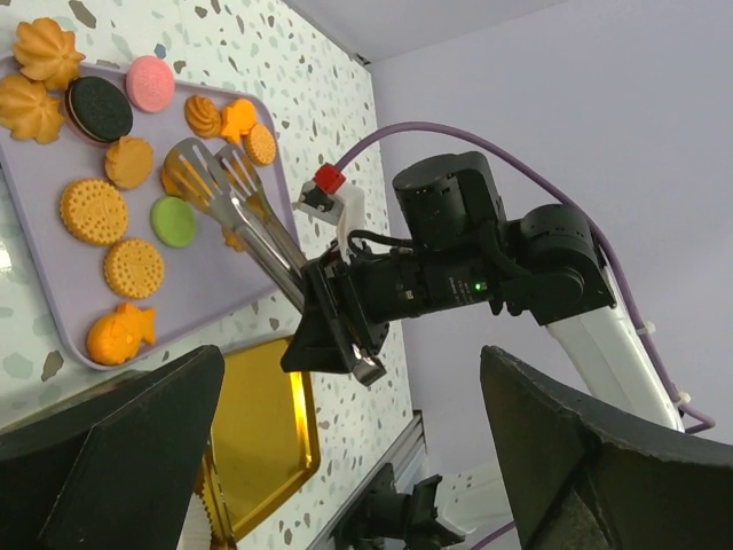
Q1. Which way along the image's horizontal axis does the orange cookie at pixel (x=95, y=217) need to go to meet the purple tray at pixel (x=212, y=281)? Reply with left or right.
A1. Right.

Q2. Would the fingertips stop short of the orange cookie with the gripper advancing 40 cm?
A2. Nope.

